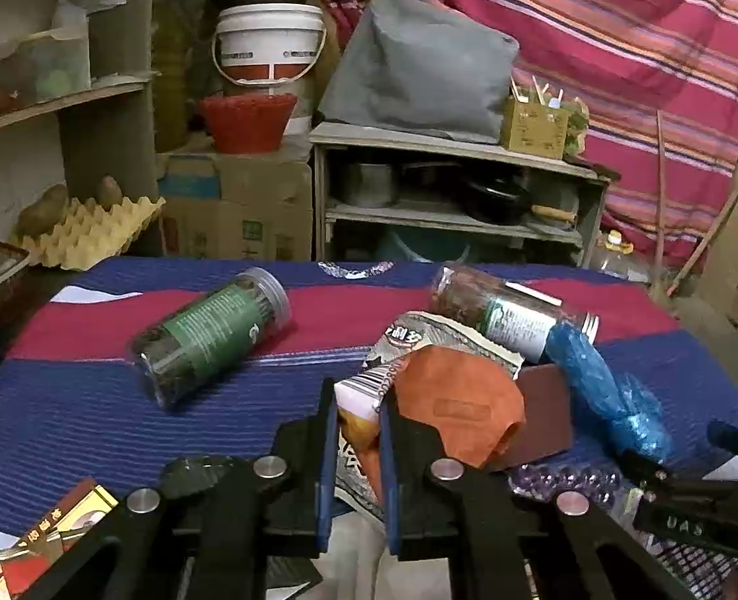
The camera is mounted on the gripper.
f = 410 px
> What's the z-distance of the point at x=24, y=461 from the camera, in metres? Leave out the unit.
0.192
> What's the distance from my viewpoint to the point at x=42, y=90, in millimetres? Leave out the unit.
432
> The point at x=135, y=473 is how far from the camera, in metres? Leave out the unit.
0.213
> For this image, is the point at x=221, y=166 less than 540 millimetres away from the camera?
nope
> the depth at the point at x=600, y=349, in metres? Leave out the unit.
0.344
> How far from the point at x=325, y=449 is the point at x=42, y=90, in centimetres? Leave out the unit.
72.0
